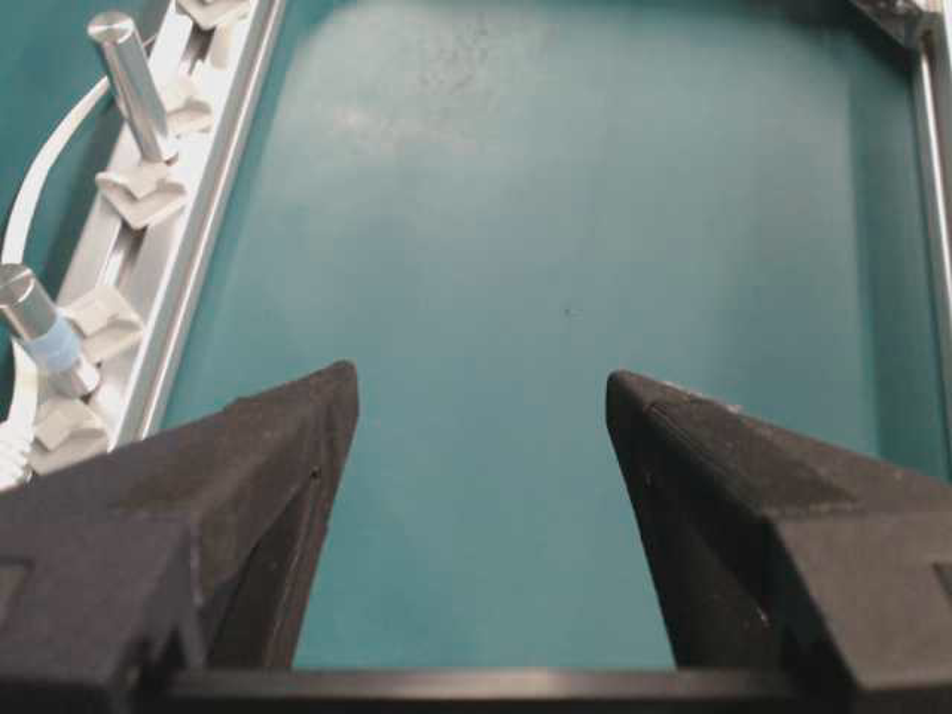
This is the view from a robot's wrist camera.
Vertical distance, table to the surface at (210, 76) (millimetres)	31
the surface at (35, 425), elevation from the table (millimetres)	36
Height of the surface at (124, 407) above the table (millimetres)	31
